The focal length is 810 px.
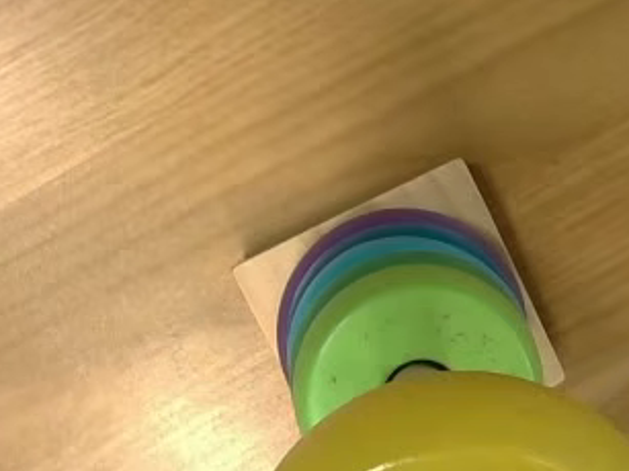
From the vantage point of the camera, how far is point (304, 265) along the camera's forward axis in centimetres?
24.4

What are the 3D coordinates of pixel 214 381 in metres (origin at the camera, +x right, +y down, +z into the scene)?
(-0.034, 0.051, 0.287)

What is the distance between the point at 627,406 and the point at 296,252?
5.27 inches

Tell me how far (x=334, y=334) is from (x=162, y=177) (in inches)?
5.46

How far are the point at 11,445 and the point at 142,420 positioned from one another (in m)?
0.045

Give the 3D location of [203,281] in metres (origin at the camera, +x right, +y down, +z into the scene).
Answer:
(-0.037, 0.016, 0.285)

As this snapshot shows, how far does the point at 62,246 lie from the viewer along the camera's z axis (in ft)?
0.943

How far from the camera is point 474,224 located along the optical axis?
256mm

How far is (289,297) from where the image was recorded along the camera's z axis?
0.793 ft

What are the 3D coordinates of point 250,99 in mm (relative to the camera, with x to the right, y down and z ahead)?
(-20, -46, 281)

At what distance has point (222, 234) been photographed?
0.284 meters

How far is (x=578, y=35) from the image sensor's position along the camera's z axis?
0.894 ft

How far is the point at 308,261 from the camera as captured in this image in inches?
9.50

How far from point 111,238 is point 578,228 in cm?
16.1

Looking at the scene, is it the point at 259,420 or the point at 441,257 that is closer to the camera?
the point at 441,257

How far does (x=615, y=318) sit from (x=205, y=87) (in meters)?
0.164

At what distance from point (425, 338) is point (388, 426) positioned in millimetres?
87

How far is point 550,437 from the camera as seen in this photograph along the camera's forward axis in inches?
2.76

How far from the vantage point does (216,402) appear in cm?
28.7

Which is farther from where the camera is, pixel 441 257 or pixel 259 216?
pixel 259 216

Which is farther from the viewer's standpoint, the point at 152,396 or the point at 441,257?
the point at 152,396
